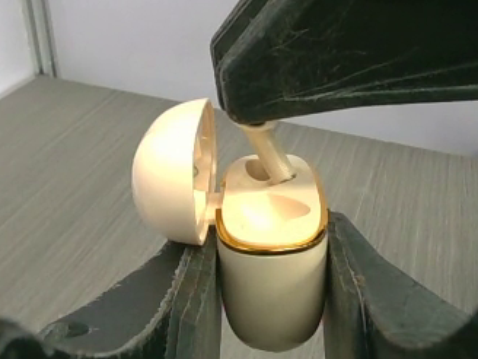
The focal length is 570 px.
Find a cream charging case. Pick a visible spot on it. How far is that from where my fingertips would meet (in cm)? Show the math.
Where the fingertips would meet: pixel (272, 222), depth ≈ 14.9 cm
Cream charging case: pixel (270, 225), depth ≈ 11.1 cm
Ahead = object depth − fingertip depth = 11.1 − 14.9 = -3.8 cm
Right of the fingertips ≈ 0.0 cm
Down from the fingertips ≈ -0.4 cm
Straight-line distance = √(ahead² + right² + down²) = √((-3.8)² + 0.0² + (-0.4)²) = 3.8 cm
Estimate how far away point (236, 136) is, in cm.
78.1
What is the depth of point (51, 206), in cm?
62.3
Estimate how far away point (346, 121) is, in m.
0.837
